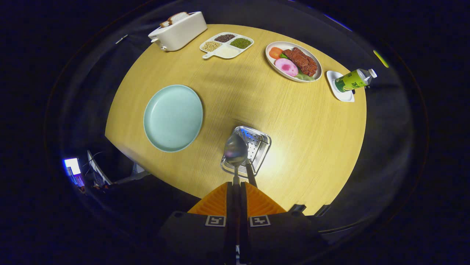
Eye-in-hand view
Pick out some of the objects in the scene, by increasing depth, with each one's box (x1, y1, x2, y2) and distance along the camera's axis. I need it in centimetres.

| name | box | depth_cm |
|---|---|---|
| brown meat | [282, 47, 317, 77] | 25.2 |
| white divided dish | [199, 32, 254, 59] | 29.2 |
| metal tray | [221, 126, 271, 179] | 29.6 |
| light green plate | [144, 85, 203, 152] | 30.6 |

